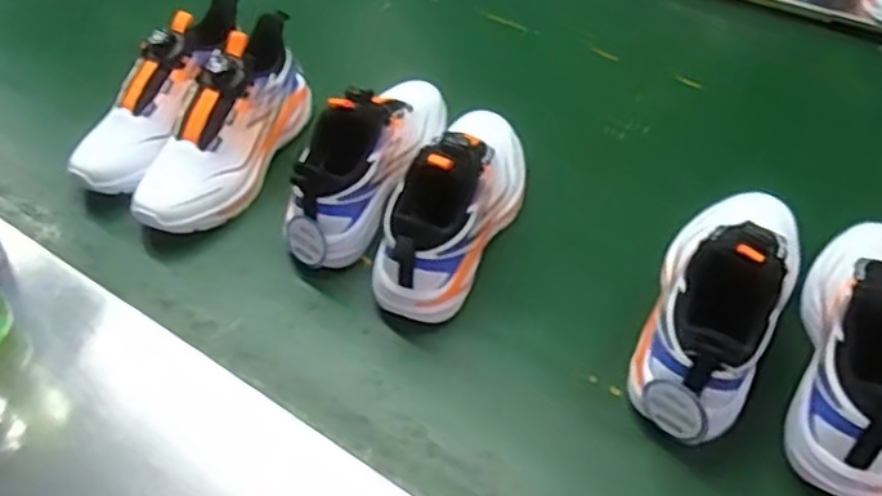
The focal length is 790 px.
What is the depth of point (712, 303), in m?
0.587
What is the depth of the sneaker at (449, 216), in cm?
73.2
